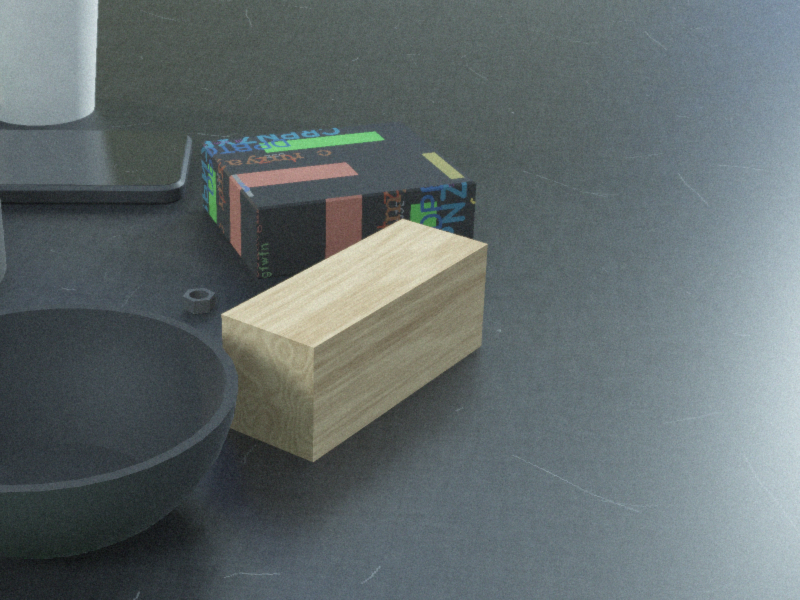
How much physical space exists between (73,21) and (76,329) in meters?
0.270

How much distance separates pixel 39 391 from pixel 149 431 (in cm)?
3.5

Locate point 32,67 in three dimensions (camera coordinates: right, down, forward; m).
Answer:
(-0.163, -0.103, 0.645)

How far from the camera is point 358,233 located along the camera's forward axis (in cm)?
52.6

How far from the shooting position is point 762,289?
1.722ft

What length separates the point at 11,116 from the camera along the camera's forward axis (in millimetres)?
659

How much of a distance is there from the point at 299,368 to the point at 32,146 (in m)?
0.259

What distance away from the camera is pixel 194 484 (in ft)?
1.182

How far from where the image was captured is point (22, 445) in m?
0.405

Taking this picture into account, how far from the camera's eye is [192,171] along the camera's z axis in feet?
2.013

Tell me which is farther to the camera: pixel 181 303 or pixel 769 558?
pixel 181 303

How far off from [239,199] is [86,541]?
0.203 m

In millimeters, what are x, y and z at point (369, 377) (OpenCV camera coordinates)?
(-9, 23, 424)

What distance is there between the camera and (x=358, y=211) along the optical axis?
1.713ft

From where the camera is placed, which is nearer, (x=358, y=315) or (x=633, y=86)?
(x=358, y=315)

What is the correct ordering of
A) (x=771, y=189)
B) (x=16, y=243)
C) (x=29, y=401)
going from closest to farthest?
(x=29, y=401)
(x=16, y=243)
(x=771, y=189)

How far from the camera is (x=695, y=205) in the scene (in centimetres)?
59.7
